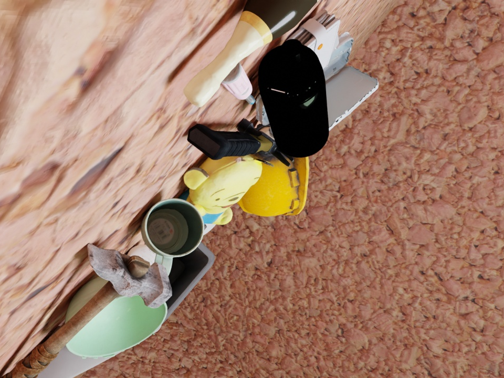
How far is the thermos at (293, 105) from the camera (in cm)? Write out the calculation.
Edge pixels: (284, 41), (312, 155)
Real size across the view: about 16.2 cm
Size in pixels = sqrt((312 - 284)^2 + (155 - 41)^2) = 117 px
Focal length: about 480 px
Distance = focal length * real size / size in pixels = 480 * 16.2 / 117 = 66.5 cm
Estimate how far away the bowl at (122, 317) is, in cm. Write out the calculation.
Edge pixels: (65, 317), (166, 317)
Real size across the view: about 15.0 cm
Size in pixels = 166 - 65 = 101 px
Distance = focal length * real size / size in pixels = 480 * 15.0 / 101 = 71.3 cm
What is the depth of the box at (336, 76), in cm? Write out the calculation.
Edge pixels: (256, 116), (350, 52)
Real size across the view: about 19.6 cm
Size in pixels = sqrt((350 - 256)^2 + (116 - 52)^2) = 114 px
Distance = focal length * real size / size in pixels = 480 * 19.6 / 114 = 82.5 cm
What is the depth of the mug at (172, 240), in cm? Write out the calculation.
Edge pixels: (148, 248), (193, 206)
Real size across the view: about 9.1 cm
Size in pixels = sqrt((193 - 148)^2 + (248 - 206)^2) = 62 px
Distance = focal length * real size / size in pixels = 480 * 9.1 / 62 = 70.5 cm
